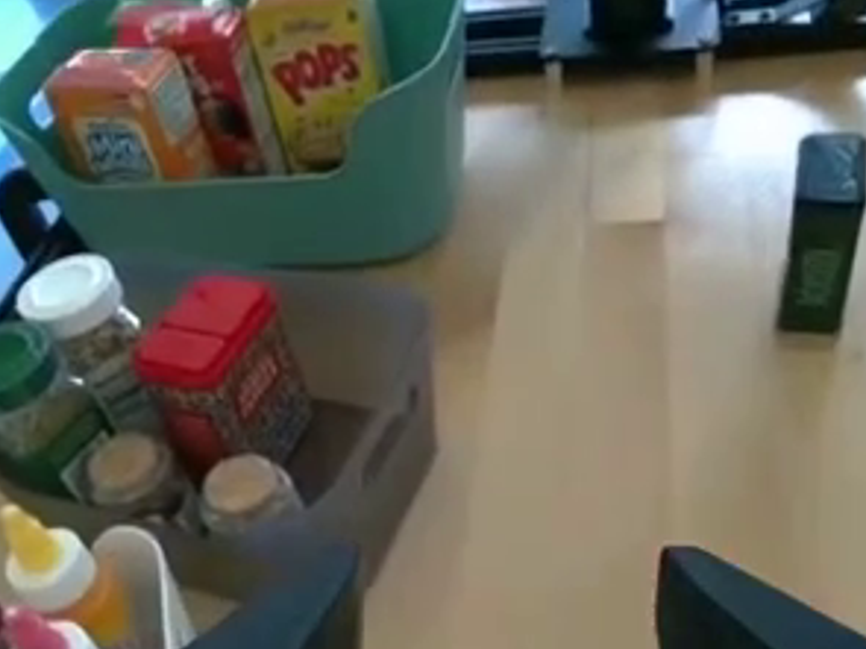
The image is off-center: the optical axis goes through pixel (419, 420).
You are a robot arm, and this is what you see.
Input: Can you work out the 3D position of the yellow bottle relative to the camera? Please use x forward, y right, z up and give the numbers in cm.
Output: [33.1, -12.2, -5.8]
